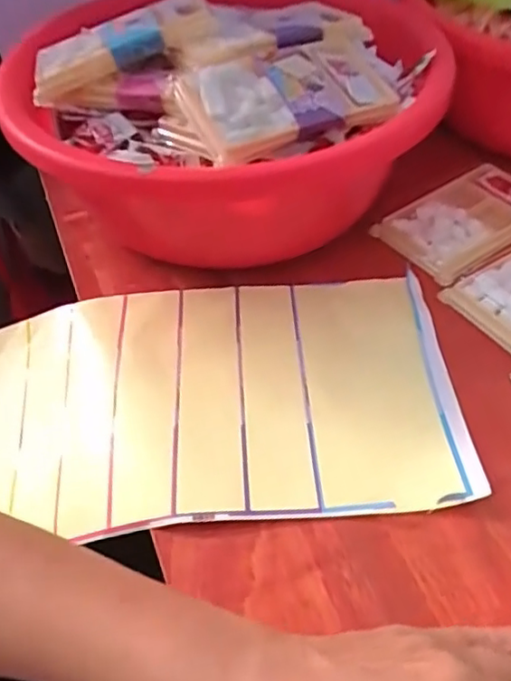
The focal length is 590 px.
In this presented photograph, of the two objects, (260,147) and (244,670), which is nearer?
(244,670)

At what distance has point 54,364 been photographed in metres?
0.436

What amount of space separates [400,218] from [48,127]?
264mm

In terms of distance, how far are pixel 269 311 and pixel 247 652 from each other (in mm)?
249

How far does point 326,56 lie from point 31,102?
20.0cm

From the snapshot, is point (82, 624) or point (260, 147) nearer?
point (82, 624)

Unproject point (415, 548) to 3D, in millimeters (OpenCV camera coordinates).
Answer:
(84, 109, 314)

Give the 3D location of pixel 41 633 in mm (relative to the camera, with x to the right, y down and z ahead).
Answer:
(-86, 118, 241)

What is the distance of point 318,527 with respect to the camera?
0.322 m

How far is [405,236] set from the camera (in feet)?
1.465

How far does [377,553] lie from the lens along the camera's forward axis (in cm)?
31.1

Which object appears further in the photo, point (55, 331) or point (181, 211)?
point (55, 331)

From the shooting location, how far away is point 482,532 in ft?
1.034

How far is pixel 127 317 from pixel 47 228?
0.592 metres

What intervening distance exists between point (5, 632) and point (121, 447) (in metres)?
0.199

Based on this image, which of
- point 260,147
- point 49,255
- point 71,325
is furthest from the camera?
point 49,255

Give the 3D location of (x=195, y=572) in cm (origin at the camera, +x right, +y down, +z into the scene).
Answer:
(-3.1, 11.9, 30.7)

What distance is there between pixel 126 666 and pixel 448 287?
0.313 metres

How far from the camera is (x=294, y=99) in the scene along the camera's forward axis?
366mm

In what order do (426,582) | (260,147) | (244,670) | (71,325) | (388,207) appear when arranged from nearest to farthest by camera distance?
(244,670), (426,582), (260,147), (71,325), (388,207)

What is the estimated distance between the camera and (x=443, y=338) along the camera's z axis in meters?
0.393

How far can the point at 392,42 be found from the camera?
1.438 ft

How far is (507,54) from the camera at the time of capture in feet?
1.444
